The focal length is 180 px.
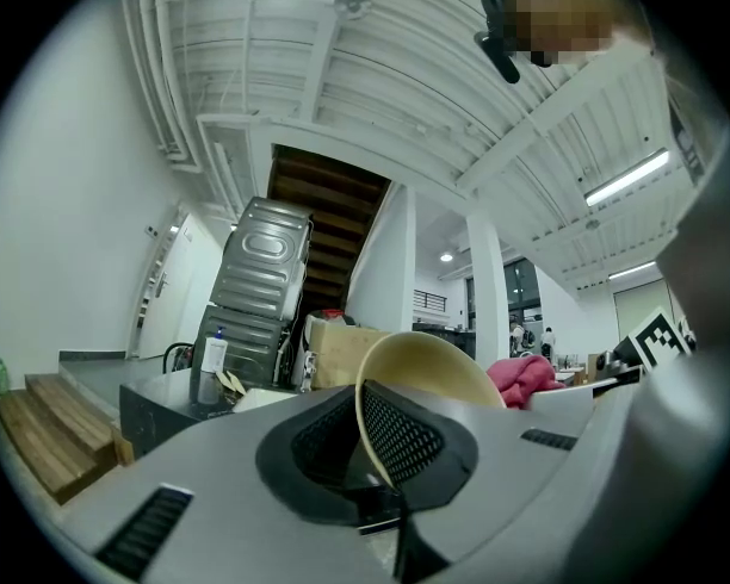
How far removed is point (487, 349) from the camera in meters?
1.396

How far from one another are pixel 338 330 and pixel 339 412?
842 mm

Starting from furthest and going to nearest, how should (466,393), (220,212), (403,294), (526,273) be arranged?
(526,273), (220,212), (403,294), (466,393)

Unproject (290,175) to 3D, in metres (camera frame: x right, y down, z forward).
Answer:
(-0.816, -1.276, 1.687)

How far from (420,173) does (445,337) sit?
5.186 feet

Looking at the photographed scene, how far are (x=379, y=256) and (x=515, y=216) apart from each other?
206.8 cm

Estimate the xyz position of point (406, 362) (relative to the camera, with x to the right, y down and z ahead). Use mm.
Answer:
(32, 56, 134)

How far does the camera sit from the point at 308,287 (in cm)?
259.6

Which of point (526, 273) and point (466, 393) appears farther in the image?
point (526, 273)

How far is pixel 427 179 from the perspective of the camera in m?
1.548

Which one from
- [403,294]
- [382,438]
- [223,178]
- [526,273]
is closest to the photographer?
[382,438]

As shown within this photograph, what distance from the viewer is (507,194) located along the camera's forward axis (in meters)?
1.724

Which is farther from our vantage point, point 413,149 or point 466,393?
point 413,149

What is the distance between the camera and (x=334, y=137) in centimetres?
125.0

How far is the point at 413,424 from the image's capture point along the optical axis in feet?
0.206

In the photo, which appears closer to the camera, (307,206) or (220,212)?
(307,206)

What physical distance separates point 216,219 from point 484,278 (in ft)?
12.314

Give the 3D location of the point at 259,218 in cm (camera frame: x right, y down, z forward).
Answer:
(-74.4, -51.8, 111.2)

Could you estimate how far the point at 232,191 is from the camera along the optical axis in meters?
1.779

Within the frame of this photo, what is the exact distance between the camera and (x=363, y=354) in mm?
930

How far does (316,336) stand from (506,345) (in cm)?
160.7

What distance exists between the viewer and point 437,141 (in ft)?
4.446

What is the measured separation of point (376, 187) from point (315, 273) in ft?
4.515
